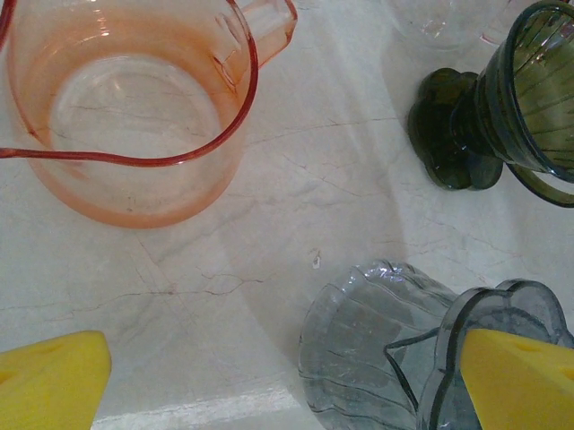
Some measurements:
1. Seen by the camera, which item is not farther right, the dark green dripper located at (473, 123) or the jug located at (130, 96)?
the jug
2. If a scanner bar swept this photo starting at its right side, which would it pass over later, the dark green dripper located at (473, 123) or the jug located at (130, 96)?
the jug
